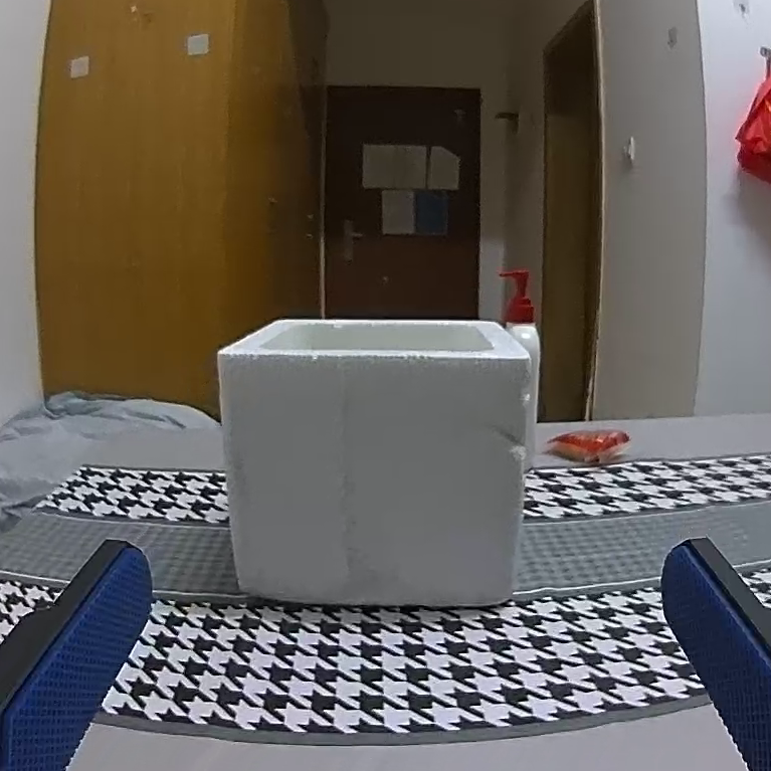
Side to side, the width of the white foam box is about 173mm.
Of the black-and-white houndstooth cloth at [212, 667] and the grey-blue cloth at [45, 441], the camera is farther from the grey-blue cloth.
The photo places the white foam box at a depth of 348mm.
